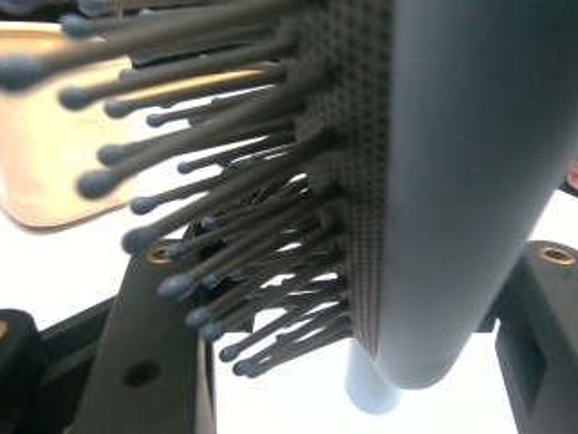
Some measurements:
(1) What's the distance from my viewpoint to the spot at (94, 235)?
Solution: 27.2 cm
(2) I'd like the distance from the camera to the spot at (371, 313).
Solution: 7.4 cm
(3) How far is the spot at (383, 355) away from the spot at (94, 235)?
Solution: 24.3 cm
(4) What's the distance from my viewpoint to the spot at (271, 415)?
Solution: 19.0 cm
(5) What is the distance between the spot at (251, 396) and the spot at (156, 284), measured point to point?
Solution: 14.5 cm
